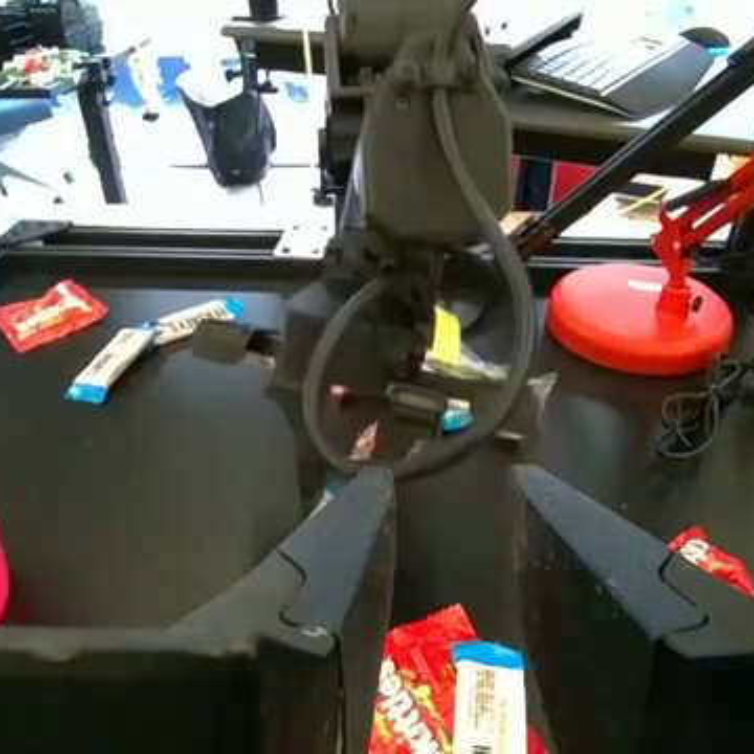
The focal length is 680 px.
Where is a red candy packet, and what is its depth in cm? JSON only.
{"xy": [36, 321], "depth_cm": 58.2}
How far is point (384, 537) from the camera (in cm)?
8.4
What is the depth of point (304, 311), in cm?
31.3
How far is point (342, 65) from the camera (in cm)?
31.9
